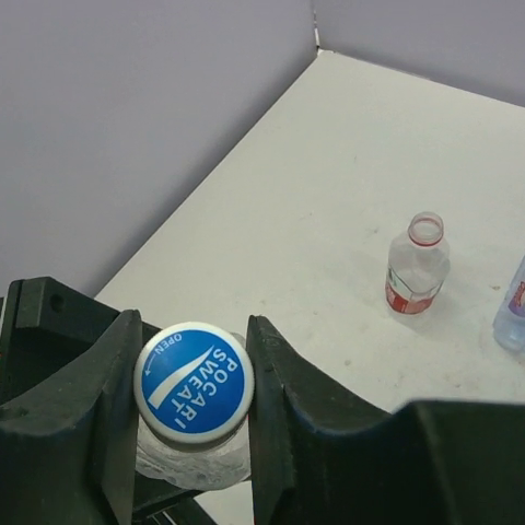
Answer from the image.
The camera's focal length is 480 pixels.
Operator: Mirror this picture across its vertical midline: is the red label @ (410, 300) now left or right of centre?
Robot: Left.
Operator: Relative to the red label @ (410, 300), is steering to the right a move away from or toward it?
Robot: Toward.
